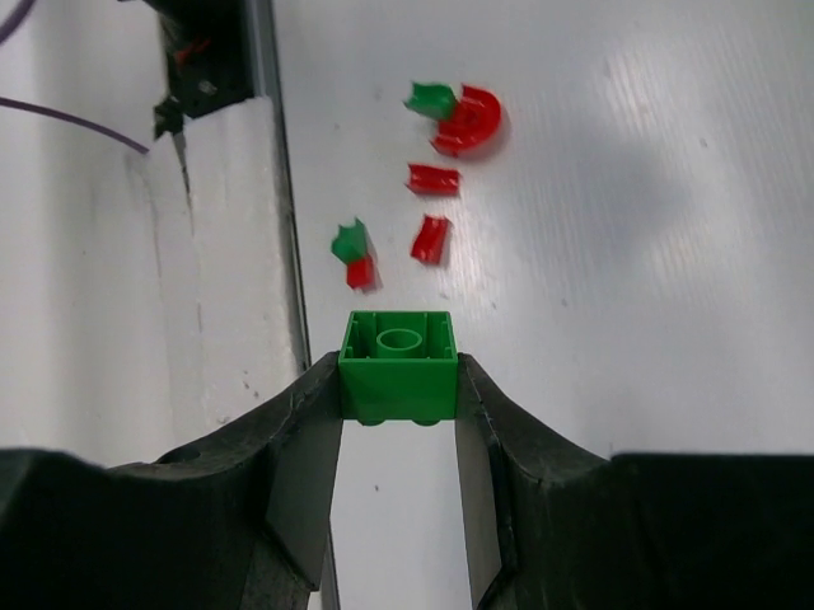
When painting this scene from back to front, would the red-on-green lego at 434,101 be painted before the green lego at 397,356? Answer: yes
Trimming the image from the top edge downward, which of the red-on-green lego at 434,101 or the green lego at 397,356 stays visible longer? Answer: the green lego
